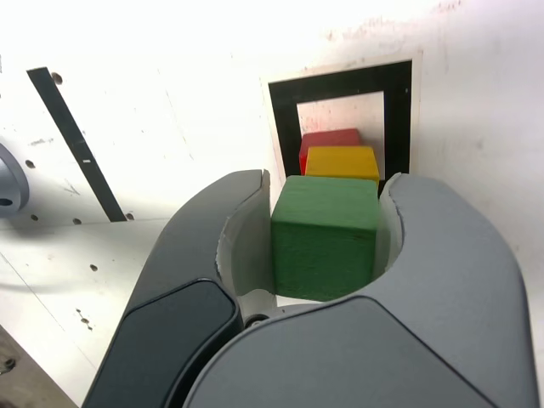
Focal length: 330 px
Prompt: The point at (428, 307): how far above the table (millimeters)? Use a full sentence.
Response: Measured up from the table, the point at (428, 307) is at 200 millimeters.

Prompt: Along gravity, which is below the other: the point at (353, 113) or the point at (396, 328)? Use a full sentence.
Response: Of the point at (353, 113) and the point at (396, 328), the point at (353, 113) is lower.

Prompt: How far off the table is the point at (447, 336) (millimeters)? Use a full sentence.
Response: The point at (447, 336) is 206 millimeters above the table.

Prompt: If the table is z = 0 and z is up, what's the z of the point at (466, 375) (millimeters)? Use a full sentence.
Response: Relative to the table, the height of the point at (466, 375) is 213 millimeters.

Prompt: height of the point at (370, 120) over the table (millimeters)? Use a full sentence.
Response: Measured up from the table, the point at (370, 120) is at 0 millimeters.

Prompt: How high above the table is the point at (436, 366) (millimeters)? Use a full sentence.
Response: The point at (436, 366) is 212 millimeters above the table.

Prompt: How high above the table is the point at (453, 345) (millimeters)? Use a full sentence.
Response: The point at (453, 345) is 208 millimeters above the table.

